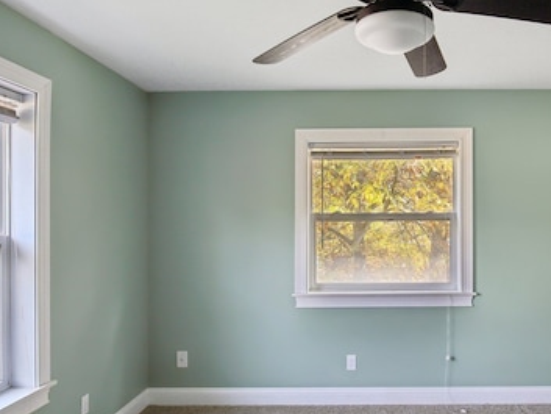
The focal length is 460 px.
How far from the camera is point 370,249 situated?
3.45m

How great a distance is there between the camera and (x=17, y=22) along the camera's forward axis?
2442mm

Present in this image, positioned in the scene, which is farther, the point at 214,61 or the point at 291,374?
the point at 291,374

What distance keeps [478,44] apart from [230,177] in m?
2.00

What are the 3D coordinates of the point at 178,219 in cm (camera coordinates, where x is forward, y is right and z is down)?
(370, -69, 9)

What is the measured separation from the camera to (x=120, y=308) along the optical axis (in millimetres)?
3347

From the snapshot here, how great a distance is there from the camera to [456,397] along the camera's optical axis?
3269mm

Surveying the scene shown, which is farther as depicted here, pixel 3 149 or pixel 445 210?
pixel 445 210

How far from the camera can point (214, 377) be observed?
363 cm

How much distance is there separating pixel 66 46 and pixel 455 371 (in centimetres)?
326

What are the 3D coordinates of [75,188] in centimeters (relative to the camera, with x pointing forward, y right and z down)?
(287, -109, -11)

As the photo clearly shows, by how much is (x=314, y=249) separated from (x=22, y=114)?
196 cm

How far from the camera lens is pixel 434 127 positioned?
333cm

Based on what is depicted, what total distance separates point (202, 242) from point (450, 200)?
190 centimetres

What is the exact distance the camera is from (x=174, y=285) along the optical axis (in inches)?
146

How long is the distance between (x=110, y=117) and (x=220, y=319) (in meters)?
1.60

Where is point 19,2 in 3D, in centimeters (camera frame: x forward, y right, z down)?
(232, -111, -92)

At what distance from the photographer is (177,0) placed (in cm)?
217

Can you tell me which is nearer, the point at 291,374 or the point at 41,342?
the point at 41,342

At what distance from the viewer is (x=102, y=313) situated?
3.13m

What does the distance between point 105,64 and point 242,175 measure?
114cm
